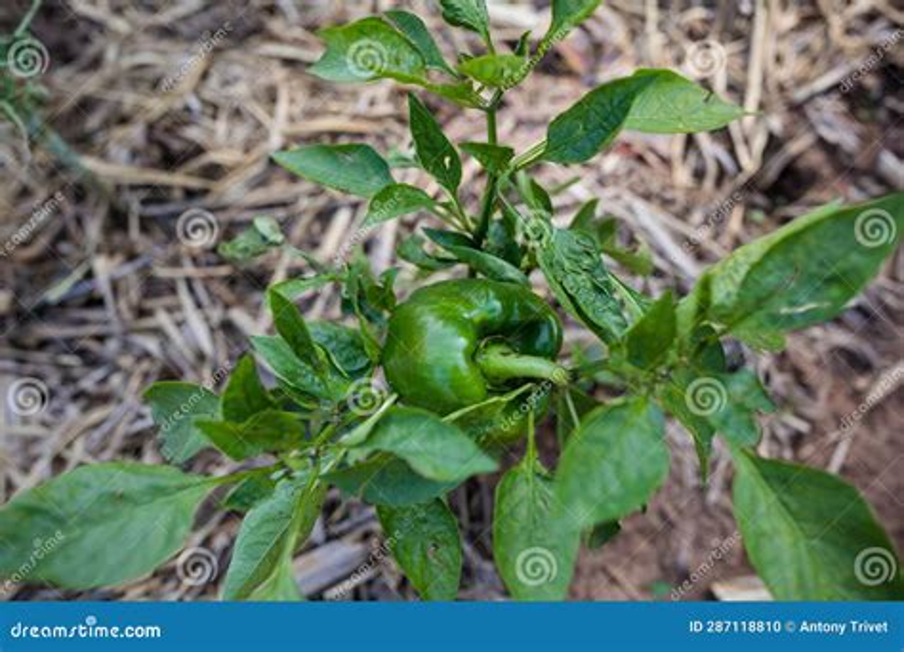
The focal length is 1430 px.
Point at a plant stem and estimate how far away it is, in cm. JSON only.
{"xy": [493, 176], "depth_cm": 59.7}
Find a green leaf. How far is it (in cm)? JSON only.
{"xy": [634, 113], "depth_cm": 59.3}
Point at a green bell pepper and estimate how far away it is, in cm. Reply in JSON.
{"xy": [470, 344], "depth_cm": 58.5}
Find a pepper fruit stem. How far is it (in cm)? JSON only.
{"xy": [517, 365], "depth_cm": 57.8}
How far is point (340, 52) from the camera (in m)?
0.583
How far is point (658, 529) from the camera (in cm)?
80.1
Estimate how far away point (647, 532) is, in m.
0.800
